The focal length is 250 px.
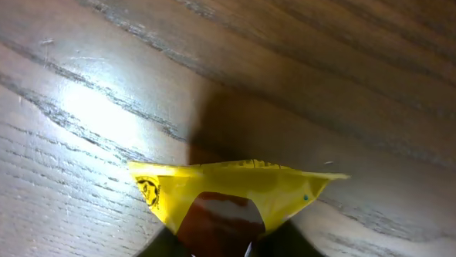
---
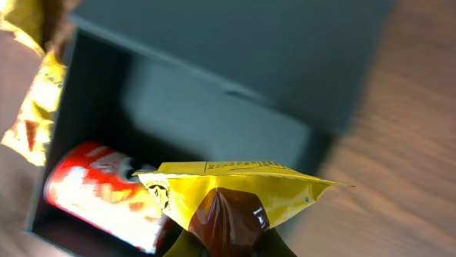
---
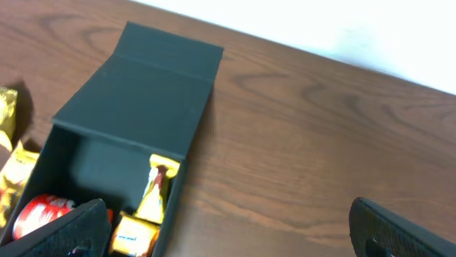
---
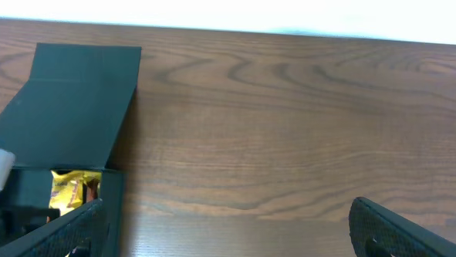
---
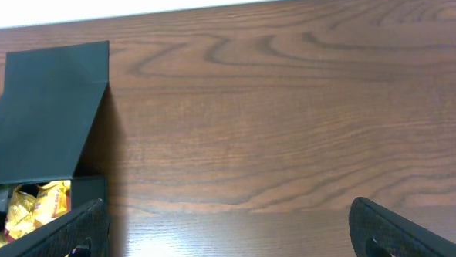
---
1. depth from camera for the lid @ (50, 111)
40.3 centimetres
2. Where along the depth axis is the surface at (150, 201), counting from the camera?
39.9 centimetres
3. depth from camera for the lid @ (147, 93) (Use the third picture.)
42.7 centimetres
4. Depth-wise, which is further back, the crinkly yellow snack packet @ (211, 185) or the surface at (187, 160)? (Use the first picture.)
the surface at (187, 160)
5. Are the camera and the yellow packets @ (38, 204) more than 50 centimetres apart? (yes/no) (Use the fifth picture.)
no
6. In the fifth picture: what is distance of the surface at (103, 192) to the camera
39.4 centimetres
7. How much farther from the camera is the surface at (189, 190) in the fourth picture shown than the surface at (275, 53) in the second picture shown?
26.3 centimetres
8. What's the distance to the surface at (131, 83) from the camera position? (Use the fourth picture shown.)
46.5 centimetres
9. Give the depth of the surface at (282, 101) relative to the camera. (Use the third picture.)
48.5 centimetres
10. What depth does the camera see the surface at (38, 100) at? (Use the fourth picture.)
42.2 centimetres
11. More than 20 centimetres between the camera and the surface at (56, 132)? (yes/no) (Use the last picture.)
yes
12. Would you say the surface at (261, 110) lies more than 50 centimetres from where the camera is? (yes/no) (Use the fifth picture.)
no
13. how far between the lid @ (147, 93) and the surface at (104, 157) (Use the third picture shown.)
13.5 centimetres
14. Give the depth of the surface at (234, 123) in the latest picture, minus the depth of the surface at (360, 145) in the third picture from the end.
-6.9 centimetres
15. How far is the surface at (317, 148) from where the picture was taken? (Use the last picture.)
39.0 centimetres
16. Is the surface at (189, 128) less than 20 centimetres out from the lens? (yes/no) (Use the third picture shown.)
no
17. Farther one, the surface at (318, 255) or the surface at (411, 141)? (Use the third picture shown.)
the surface at (411, 141)
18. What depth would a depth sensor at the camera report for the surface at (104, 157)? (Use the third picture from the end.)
42.9 centimetres
